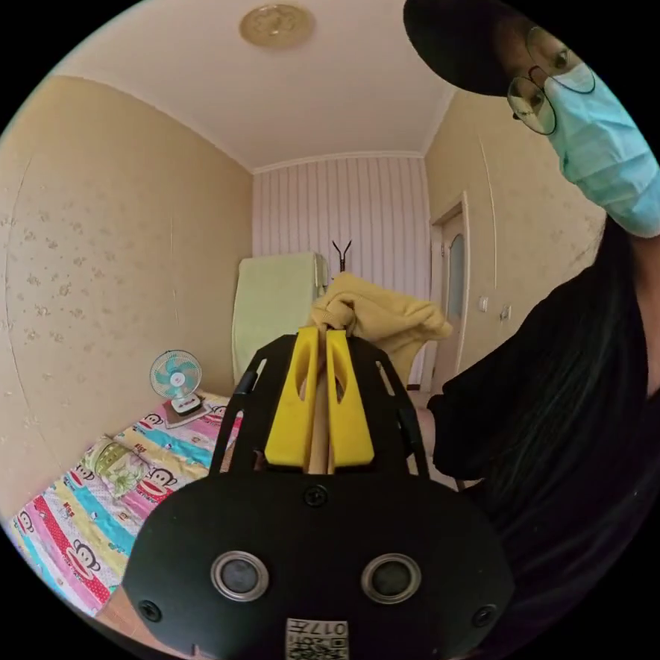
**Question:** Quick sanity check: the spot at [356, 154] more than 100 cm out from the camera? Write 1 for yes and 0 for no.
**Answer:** 1

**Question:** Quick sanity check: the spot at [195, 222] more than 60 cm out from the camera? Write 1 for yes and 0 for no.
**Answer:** 1

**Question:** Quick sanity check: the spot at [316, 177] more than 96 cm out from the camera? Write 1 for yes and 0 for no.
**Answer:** 1

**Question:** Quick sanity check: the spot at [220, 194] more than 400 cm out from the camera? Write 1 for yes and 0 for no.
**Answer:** 0

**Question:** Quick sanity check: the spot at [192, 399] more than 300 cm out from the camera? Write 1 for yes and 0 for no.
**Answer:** 0

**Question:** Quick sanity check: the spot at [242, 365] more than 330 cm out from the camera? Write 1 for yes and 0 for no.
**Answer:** 0

